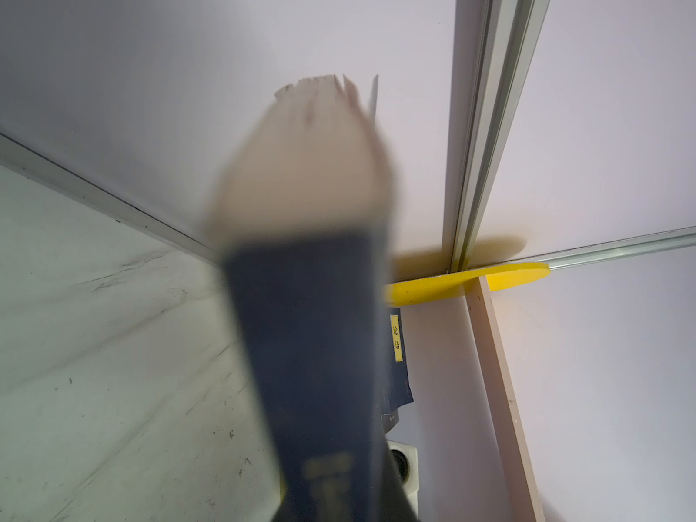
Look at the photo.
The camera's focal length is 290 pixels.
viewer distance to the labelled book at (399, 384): 59.2 cm
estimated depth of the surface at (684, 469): 55.4 cm
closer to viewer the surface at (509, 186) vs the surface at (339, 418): The surface at (339, 418)
